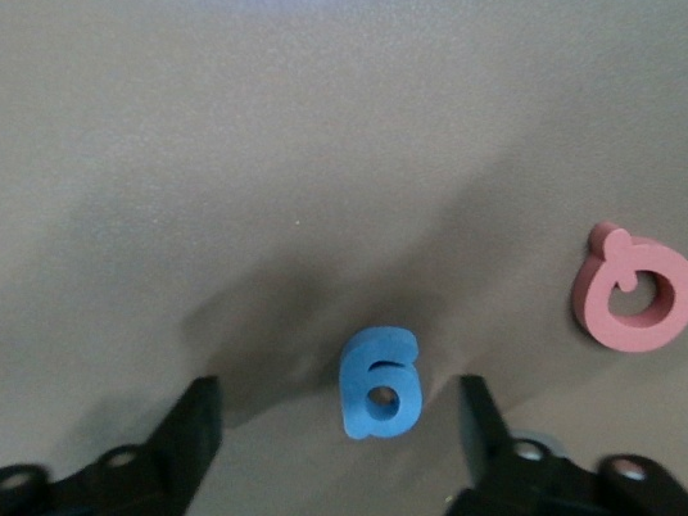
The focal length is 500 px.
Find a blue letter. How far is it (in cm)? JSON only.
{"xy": [381, 381], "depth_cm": 14.3}
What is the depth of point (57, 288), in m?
0.143
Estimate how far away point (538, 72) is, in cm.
13.0
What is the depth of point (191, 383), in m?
0.147
